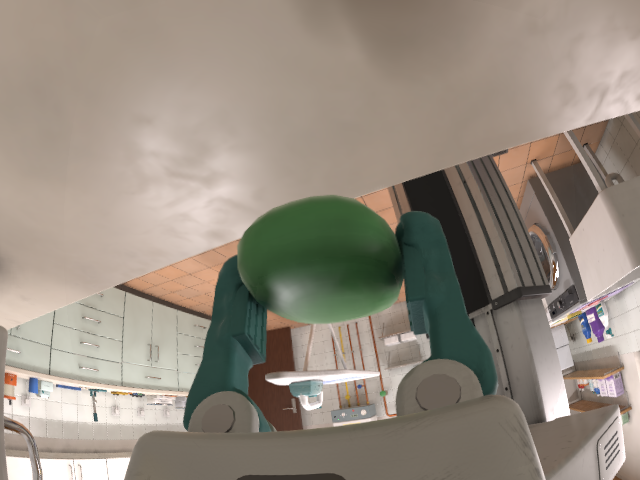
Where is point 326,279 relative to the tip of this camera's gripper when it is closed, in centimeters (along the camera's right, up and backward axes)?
(-0.2, -0.3, 3.5)

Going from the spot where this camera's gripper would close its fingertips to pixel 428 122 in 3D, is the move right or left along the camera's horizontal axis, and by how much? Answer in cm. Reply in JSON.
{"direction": "right", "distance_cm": 5.3}

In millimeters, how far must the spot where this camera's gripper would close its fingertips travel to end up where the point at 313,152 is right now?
70

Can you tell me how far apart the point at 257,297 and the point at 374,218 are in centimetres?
4.2

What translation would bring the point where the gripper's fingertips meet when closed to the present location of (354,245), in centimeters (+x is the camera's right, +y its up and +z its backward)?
(0.5, 0.6, 4.0)

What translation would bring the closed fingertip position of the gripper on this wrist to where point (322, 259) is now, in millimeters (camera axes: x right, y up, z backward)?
(-3, 2, 42)

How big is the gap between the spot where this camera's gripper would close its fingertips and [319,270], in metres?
0.039

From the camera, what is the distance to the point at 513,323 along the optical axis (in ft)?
1.313

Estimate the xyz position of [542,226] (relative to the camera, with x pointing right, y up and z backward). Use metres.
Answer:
(1.400, 0.085, -1.726)

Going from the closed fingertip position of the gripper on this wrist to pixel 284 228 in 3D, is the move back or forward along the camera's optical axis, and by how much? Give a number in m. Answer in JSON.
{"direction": "back", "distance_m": 0.041}

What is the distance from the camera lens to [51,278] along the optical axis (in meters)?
0.251

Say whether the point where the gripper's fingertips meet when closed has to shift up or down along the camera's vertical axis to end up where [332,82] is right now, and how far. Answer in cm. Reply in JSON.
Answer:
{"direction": "up", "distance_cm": 7.5}

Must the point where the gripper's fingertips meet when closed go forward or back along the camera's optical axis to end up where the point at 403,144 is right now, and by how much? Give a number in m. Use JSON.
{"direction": "forward", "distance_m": 0.048}

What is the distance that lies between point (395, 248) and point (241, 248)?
1.77 inches

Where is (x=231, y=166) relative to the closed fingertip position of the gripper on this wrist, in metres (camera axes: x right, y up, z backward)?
(-0.051, 0.047, -0.045)

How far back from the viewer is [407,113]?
15.0 centimetres

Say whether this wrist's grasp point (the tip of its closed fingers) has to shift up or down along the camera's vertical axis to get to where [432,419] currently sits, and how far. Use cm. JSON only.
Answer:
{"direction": "down", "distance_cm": 1.9}

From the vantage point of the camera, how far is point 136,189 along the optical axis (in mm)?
169

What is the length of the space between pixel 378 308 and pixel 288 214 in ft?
0.194

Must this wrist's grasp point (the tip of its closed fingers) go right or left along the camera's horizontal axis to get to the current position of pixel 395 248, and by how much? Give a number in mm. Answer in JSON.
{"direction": "right", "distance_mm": 19}
